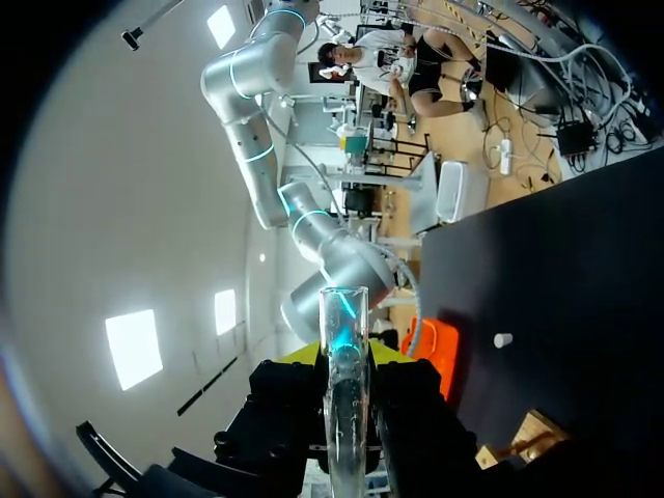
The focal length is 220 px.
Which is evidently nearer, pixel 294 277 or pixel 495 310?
pixel 495 310

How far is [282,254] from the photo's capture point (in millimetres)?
5375

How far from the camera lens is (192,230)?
2083 mm

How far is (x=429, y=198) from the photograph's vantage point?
208.7 centimetres

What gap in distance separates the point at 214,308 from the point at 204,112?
2.576m

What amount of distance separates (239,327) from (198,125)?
3.162m

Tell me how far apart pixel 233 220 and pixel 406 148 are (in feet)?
9.628

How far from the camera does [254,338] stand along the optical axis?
385.0cm

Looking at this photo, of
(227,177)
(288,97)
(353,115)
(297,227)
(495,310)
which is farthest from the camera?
(353,115)

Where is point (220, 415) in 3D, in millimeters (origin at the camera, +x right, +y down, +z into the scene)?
(-1761, 2241, 2209)

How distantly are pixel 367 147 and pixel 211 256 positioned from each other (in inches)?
93.64

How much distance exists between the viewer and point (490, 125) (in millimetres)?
1076

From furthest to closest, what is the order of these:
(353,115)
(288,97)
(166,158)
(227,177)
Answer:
(353,115) → (288,97) → (227,177) → (166,158)

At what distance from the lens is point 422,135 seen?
7.773 feet

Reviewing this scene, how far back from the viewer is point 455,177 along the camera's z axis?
4.596 feet

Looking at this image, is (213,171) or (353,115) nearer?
(213,171)

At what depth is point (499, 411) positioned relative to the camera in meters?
0.227

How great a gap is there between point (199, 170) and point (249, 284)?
7.327 ft

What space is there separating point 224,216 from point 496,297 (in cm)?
332.7

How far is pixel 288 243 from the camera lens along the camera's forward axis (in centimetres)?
540.3

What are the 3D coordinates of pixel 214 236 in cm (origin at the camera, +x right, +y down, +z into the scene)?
(-174.2, -32.2, 261.3)

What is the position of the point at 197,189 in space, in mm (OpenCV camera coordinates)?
(-1713, -831, 2093)
